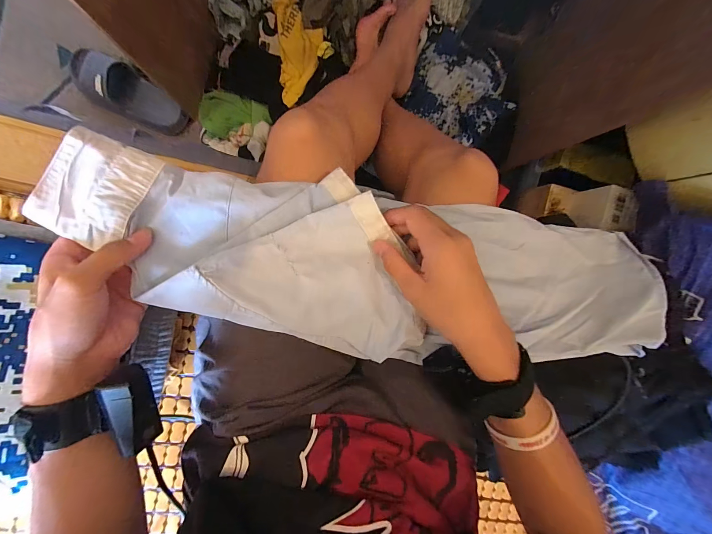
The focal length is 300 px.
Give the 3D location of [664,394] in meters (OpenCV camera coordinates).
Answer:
(0.394, 0.162, 0.388)

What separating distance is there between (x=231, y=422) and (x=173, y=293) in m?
0.149

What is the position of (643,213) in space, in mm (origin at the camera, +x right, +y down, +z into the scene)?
(474, -89, 500)

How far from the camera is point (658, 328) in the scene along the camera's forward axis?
1.163ft

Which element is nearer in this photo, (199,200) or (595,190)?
(199,200)

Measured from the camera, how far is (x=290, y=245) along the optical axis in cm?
29.0

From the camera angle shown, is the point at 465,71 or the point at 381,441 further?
the point at 465,71

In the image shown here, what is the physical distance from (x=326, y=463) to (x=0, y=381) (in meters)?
0.287

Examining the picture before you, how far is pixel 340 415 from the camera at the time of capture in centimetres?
33.3

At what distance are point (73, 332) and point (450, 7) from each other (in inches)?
34.29

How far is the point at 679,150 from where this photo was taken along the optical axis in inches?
17.76

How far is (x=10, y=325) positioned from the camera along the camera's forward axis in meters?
0.266

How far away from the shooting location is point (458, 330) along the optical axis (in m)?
0.263

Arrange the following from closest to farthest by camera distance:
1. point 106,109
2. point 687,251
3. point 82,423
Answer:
point 82,423, point 687,251, point 106,109

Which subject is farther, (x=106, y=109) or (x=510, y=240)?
(x=106, y=109)

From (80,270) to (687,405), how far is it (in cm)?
68.0

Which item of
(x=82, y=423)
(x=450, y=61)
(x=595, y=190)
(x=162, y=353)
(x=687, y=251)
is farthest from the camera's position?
(x=450, y=61)

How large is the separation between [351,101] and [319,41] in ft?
1.191

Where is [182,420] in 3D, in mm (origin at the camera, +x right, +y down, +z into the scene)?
(-243, 215, 425)

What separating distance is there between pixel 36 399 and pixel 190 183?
0.206 meters

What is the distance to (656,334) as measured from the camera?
356 millimetres

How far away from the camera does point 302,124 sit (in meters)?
0.334

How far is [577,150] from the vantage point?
693 mm
